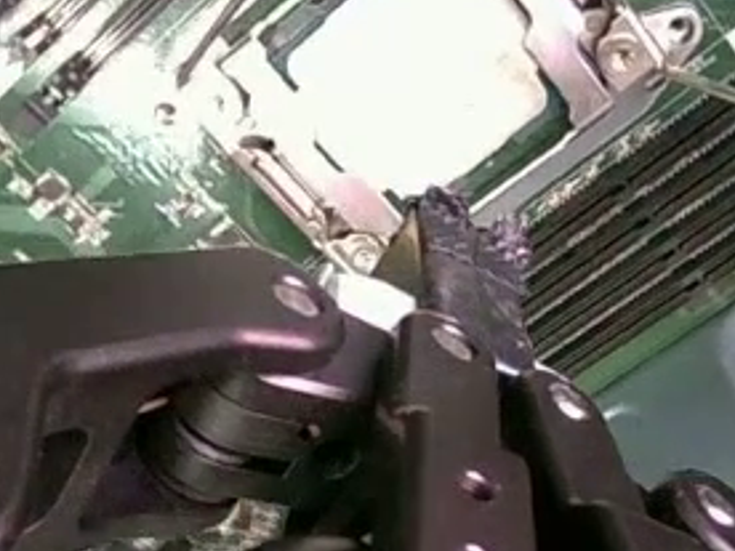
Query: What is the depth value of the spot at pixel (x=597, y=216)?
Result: Approximately 23.7 cm.
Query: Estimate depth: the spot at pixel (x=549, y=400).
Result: Roughly 12.2 cm from the viewpoint.
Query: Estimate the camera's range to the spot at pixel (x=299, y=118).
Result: 22.4 cm from the camera.
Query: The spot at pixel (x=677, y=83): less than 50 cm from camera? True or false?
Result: True
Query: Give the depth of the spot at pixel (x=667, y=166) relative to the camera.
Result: 23.2 cm.
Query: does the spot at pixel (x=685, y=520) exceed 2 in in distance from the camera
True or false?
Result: True
